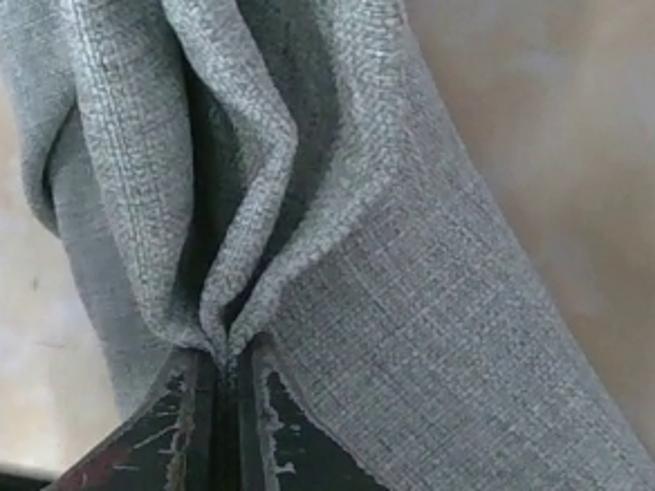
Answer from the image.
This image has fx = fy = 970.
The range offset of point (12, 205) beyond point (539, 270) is 68 mm.
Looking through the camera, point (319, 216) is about 128 mm away.
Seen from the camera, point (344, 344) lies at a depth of 144 mm.
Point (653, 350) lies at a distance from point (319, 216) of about 70 mm.
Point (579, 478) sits 158 mm from the camera.
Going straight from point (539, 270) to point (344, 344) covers 47 mm.
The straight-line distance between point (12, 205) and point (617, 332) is 150 mm.
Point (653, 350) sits 166 mm from the camera.
